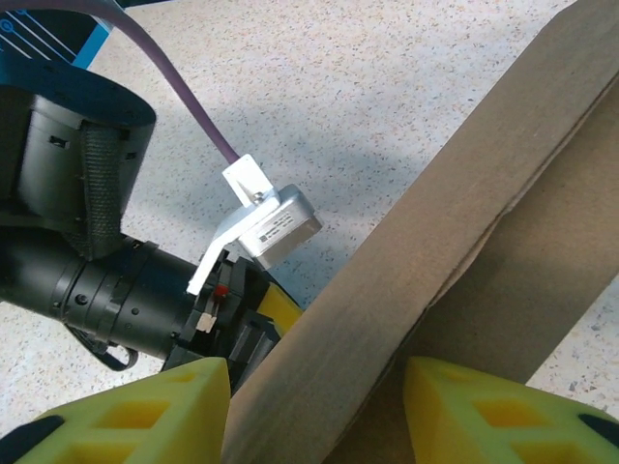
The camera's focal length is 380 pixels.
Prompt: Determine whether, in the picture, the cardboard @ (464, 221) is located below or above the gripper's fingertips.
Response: Above

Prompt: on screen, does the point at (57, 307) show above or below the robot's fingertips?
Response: Above

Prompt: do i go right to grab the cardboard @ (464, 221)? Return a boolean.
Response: True

